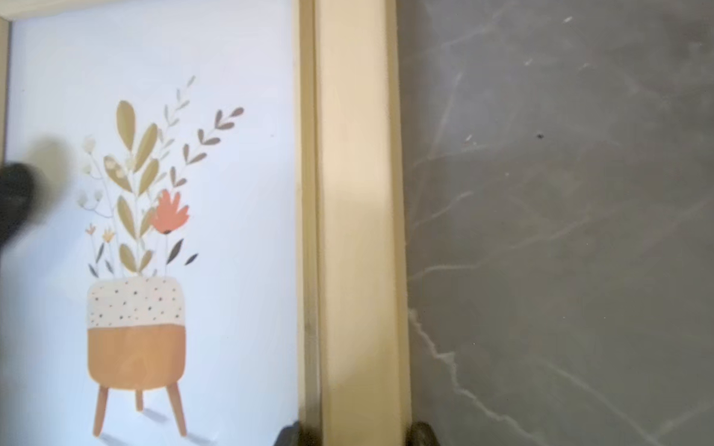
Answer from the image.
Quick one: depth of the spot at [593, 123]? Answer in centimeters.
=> It's roughly 9.8 centimeters from the lens.
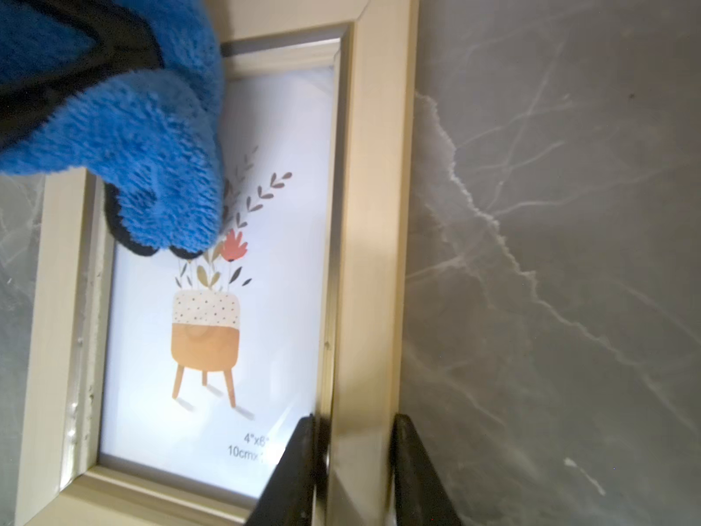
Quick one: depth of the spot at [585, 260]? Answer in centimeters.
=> It's roughly 8.8 centimeters from the lens.
